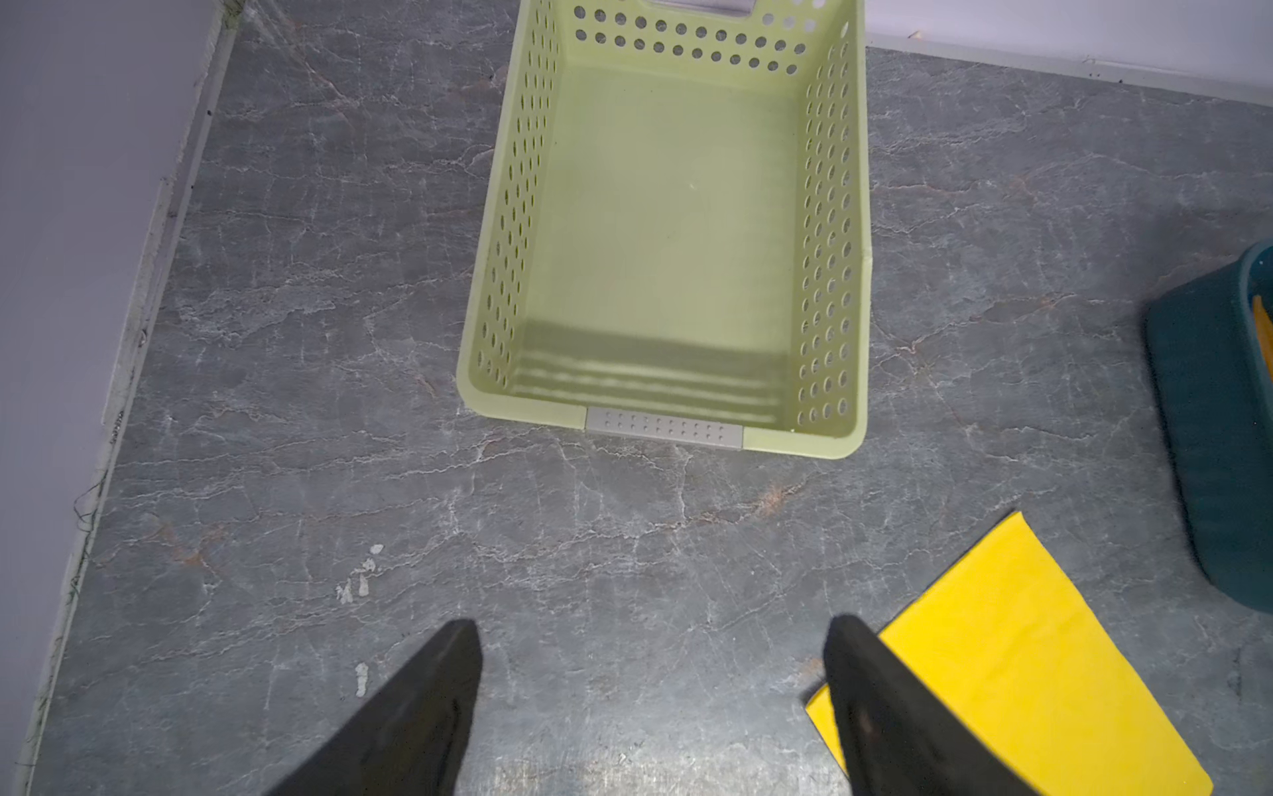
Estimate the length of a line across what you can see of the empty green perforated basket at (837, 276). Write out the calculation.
True size ≈ 21.3 cm
Opposite edges: (483, 218), (870, 230)
Apparent size = √((870 − 483)² + (230 − 218)²) = 387 px
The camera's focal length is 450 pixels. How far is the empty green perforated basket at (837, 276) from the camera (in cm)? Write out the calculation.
Depth = focal length × true size / apparent size = 450 × 21.3 / 387 = 24.8 cm
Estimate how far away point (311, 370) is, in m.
0.296
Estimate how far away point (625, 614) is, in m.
0.285
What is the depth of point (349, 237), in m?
0.315
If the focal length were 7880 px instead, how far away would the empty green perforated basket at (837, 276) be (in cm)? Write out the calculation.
Depth = focal length × true size / apparent size = 7880 × 21.3 / 387 = 433.7 cm
